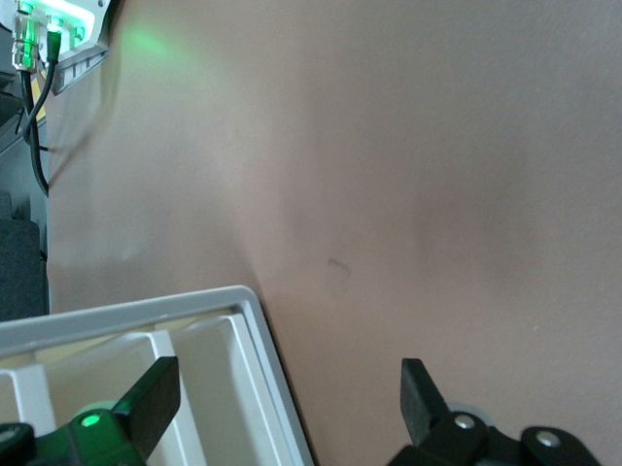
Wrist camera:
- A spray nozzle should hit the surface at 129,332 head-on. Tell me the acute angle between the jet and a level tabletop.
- Approximately 3°.
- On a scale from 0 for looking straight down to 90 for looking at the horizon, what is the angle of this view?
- Approximately 36°.
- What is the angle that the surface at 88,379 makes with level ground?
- Approximately 84°.
